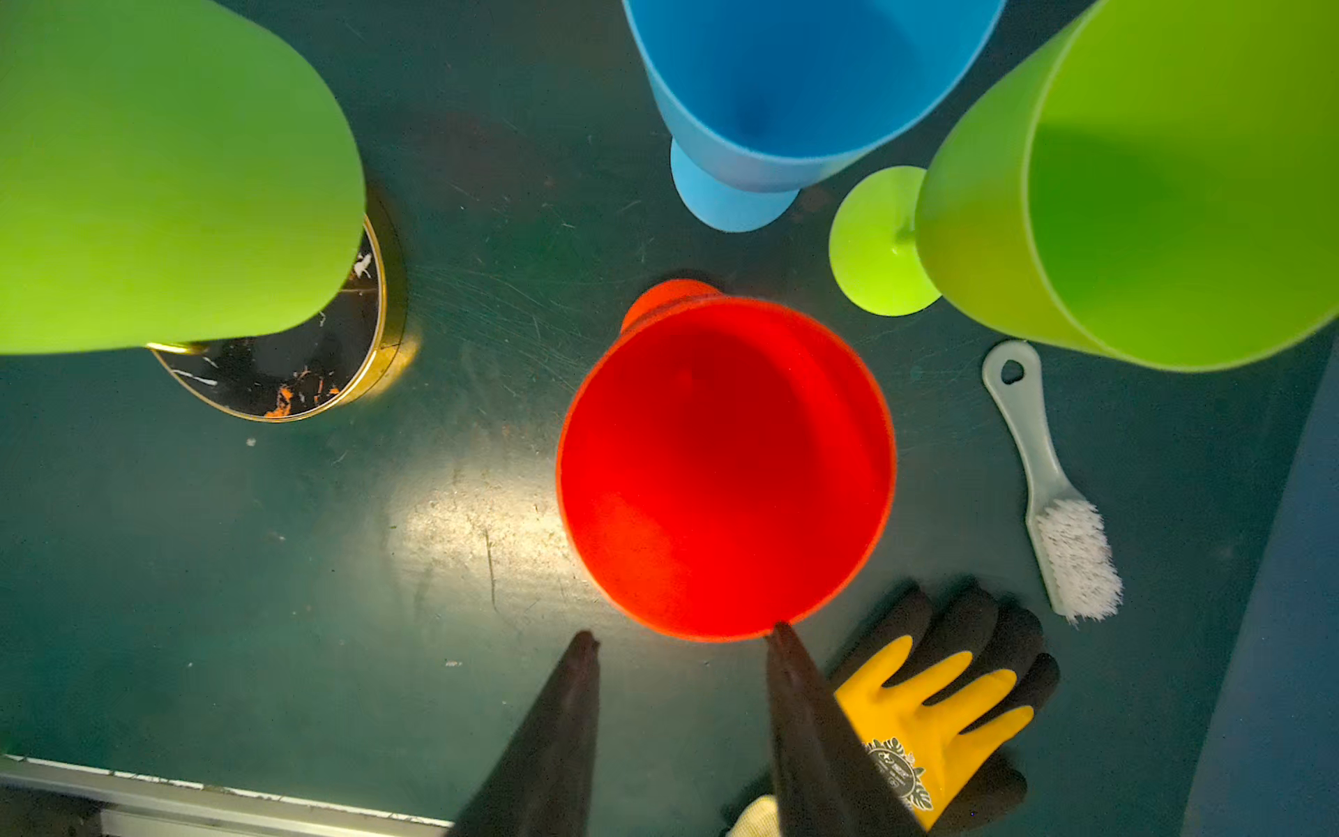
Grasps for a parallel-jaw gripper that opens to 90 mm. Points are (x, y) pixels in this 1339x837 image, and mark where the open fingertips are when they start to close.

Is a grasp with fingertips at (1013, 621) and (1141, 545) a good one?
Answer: No

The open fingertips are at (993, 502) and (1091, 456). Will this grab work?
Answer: No

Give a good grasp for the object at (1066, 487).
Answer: [[1008, 534], [1101, 498]]

